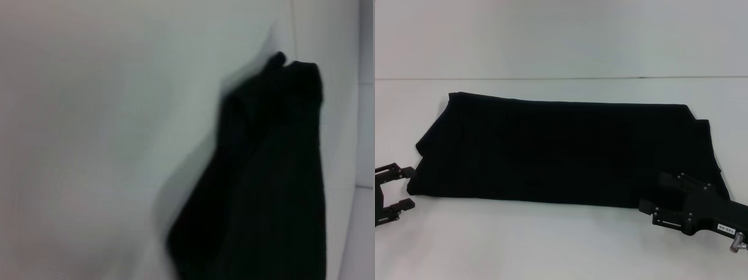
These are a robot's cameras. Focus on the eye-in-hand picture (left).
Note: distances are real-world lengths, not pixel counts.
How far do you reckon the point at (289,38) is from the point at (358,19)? 59.3 centimetres
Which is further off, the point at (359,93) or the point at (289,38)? the point at (359,93)
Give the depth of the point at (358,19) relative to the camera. 89.9 centimetres
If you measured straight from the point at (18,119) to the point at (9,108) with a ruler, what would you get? 0.4 centimetres
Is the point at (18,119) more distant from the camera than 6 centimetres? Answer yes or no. yes
